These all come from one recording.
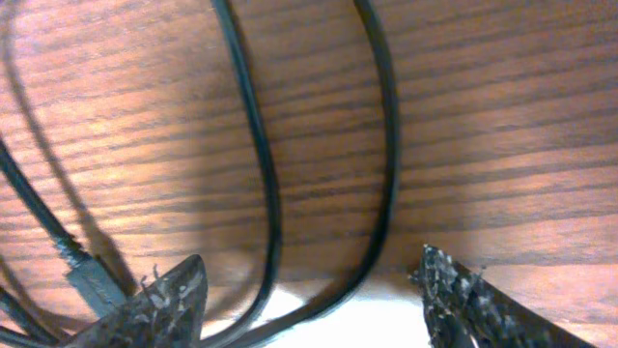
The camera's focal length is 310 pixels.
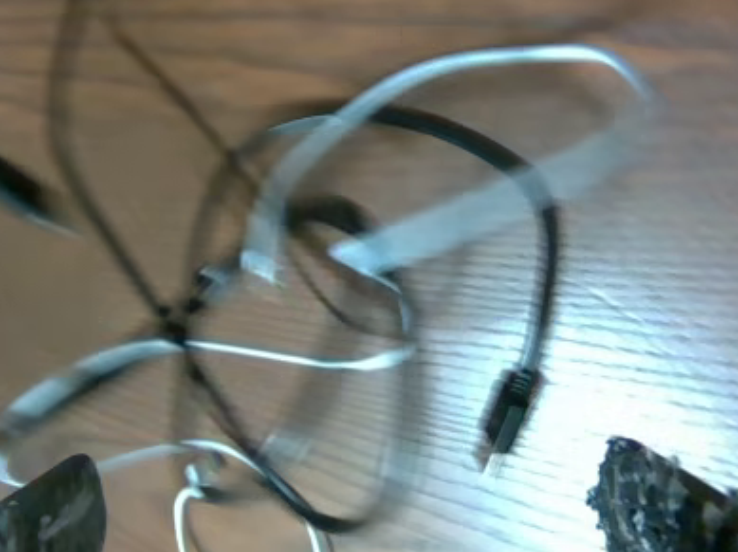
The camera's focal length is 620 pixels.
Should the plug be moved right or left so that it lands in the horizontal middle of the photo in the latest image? Left
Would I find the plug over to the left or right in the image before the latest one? Left
